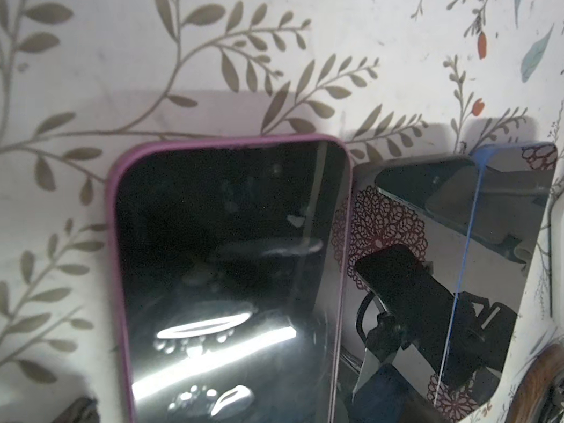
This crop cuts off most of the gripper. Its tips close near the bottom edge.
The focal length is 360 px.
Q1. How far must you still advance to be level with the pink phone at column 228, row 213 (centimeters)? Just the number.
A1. 2.4

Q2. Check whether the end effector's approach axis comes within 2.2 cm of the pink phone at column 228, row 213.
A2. no

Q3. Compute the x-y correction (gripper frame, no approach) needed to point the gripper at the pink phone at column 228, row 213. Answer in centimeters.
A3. left 0.6 and up 4.4

